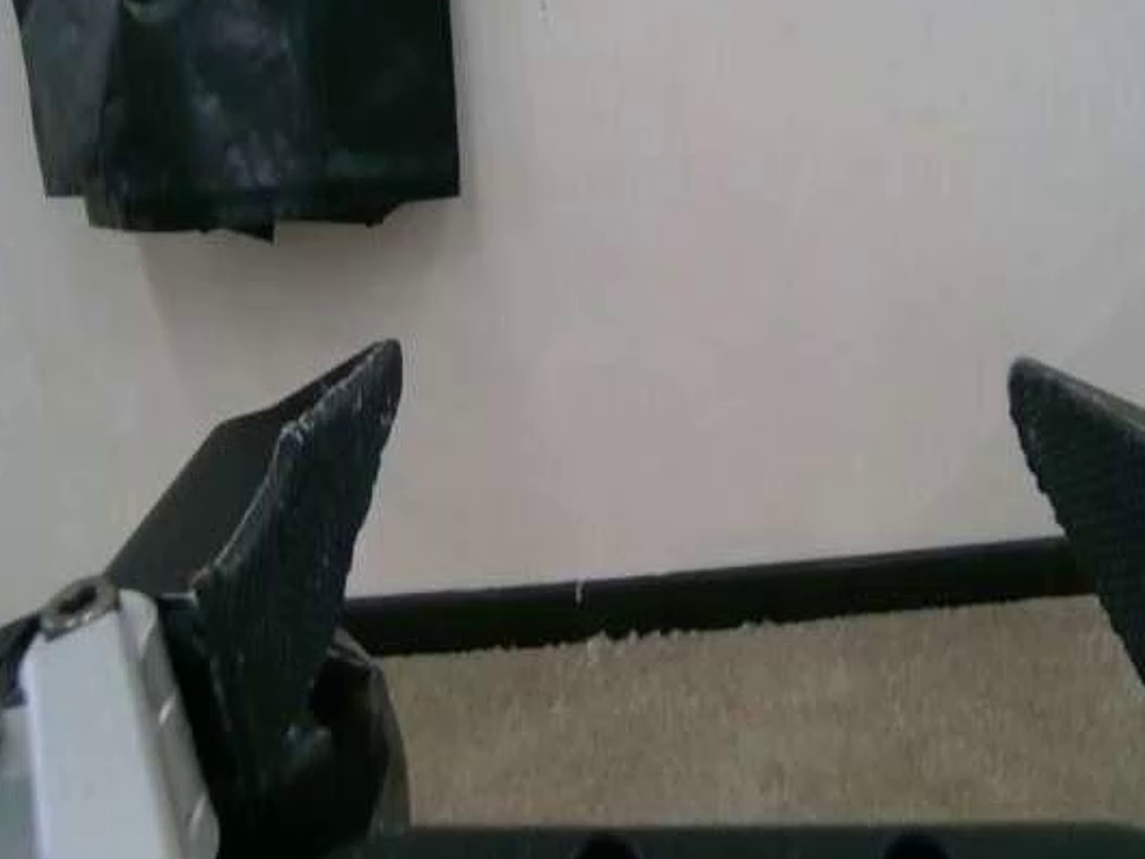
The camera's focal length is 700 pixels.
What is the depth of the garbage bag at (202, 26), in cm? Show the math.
Physical size ≈ 26.7 cm
Edges: (22, 37), (446, 13)
Size in the image = √((446 − 22)² + (37 − 13)²) = 425 px
Depth = focal length × physical size ÷ size in the image = 700 × 26.7 ÷ 425 = 44.0 cm
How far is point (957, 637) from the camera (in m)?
0.679
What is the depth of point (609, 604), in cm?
68.3
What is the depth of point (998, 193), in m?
0.578
